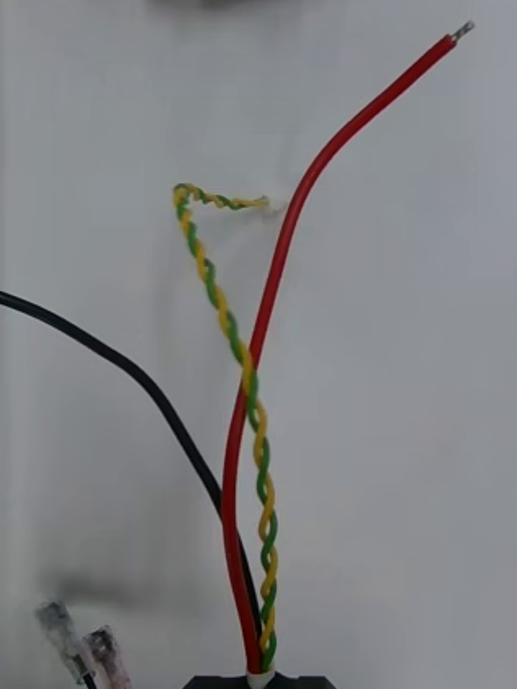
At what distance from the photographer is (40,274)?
5.98 inches

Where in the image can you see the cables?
(254, 416)

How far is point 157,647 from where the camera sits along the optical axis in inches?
6.73

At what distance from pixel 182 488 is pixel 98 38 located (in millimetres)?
104

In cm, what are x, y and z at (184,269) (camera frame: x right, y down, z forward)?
(-1.7, -1.7, 14.8)

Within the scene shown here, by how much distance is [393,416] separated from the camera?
152 millimetres

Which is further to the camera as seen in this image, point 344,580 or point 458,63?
point 344,580

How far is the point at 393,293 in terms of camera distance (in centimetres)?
14.5

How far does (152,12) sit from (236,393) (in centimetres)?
8.4

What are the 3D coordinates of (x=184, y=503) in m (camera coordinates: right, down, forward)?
(-0.019, 0.040, 0.161)

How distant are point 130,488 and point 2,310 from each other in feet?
0.175

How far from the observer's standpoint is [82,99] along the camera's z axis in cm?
14.2

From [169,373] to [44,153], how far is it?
57 millimetres

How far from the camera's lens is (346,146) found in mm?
139

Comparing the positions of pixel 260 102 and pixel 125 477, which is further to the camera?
pixel 125 477

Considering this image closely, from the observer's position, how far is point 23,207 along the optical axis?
5.86 inches

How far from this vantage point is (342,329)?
14.8 cm
